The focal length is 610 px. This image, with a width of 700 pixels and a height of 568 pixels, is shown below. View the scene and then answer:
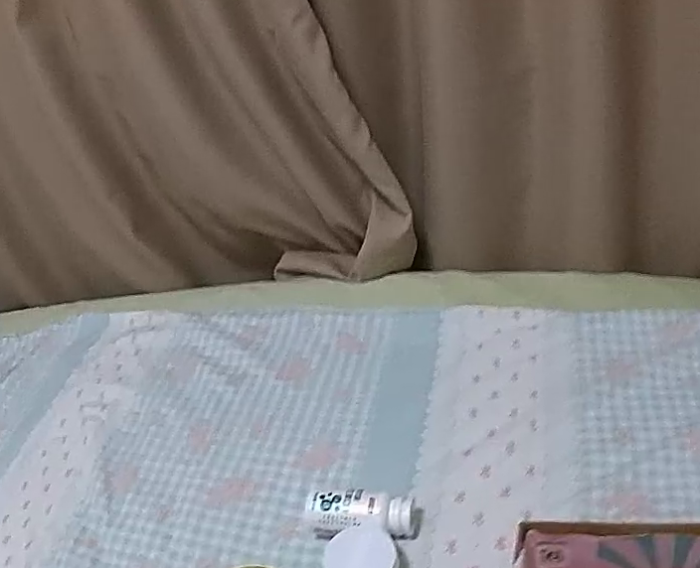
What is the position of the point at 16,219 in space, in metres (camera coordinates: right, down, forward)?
(-0.712, -0.173, 1.172)

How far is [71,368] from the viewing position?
3.043ft

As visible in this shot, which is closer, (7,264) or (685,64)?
(685,64)

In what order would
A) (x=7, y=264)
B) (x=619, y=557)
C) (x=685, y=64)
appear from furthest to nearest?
(x=7, y=264)
(x=685, y=64)
(x=619, y=557)

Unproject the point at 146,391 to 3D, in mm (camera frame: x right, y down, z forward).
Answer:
(-293, 143, 833)

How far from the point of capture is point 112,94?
0.999 meters

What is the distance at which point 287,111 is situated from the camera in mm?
899

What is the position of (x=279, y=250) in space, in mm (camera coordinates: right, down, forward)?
(-126, -62, 1102)

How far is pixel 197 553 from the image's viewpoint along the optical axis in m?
0.586

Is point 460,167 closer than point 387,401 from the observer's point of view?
No

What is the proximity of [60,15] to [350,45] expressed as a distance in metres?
0.539

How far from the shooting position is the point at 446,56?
2.705ft

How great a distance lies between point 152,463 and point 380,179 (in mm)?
506

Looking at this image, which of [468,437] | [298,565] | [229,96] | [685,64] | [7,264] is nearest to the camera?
[298,565]

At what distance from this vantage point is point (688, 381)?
0.644m

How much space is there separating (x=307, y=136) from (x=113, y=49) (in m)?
0.374

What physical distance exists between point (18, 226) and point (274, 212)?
623 millimetres

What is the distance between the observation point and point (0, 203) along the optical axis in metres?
1.161

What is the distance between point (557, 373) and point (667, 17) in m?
0.542

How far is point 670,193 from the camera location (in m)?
0.862

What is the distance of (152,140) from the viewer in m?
1.010

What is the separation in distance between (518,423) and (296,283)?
0.464 meters

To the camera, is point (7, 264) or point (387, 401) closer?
point (387, 401)
